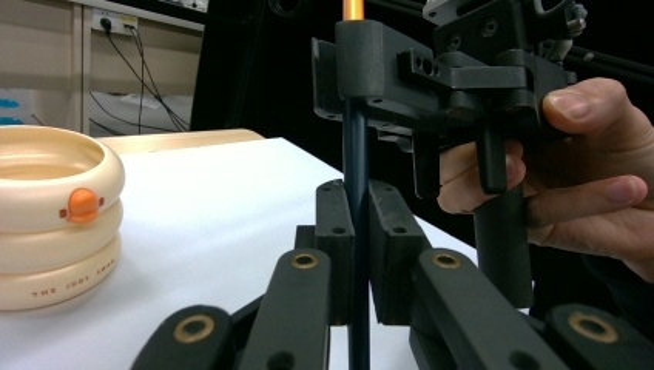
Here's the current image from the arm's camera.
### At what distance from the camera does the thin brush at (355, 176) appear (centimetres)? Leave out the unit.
9.4

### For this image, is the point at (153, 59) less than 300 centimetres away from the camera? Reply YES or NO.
YES

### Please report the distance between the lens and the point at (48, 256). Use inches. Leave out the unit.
8.1

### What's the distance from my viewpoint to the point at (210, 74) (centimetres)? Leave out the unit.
139.6

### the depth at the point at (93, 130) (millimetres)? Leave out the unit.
1764

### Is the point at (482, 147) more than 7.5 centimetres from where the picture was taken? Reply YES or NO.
YES

